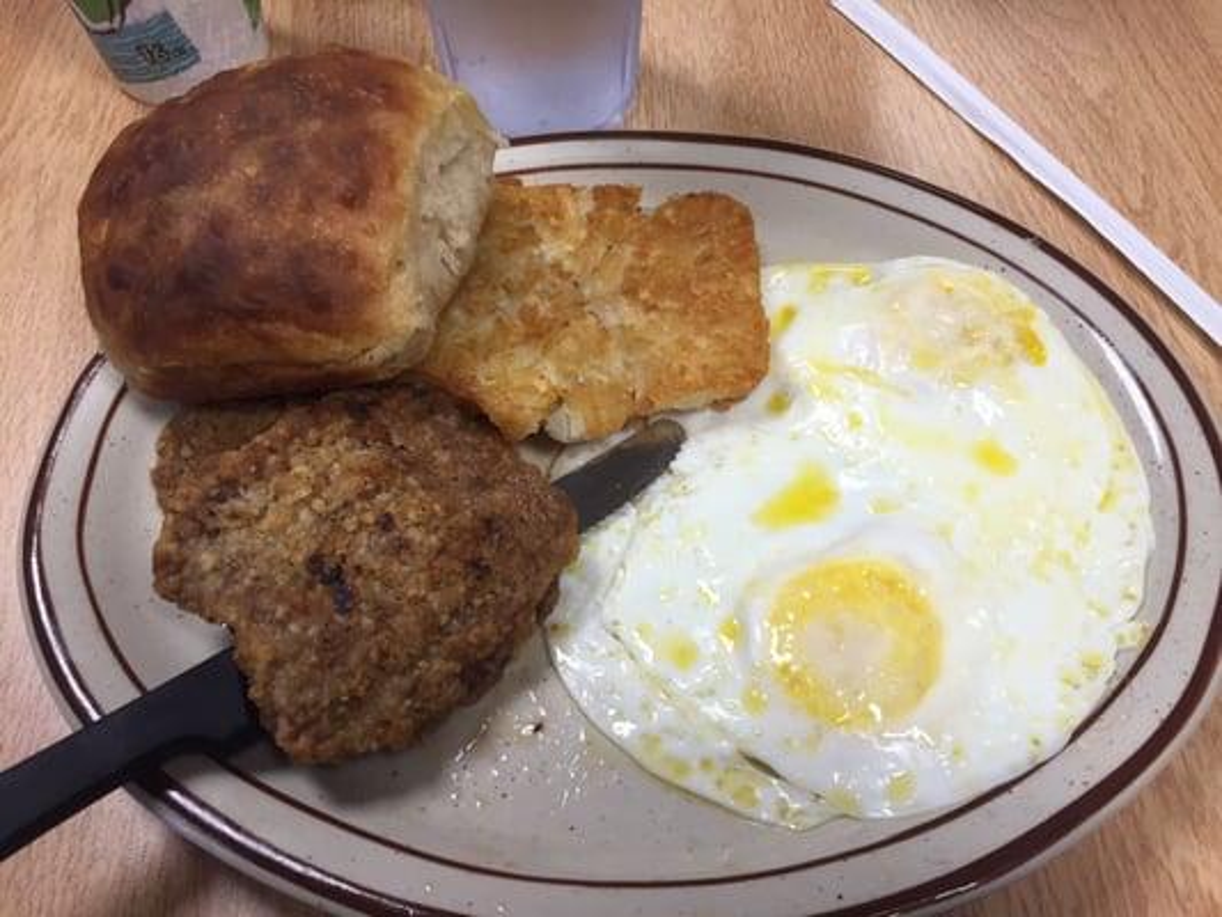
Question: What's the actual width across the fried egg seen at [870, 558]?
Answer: 13.8 centimetres

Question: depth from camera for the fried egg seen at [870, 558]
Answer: 38.1 centimetres

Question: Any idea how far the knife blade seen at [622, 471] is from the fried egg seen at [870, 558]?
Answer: 6.4 centimetres

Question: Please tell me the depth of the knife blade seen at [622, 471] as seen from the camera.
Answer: 39.8 centimetres

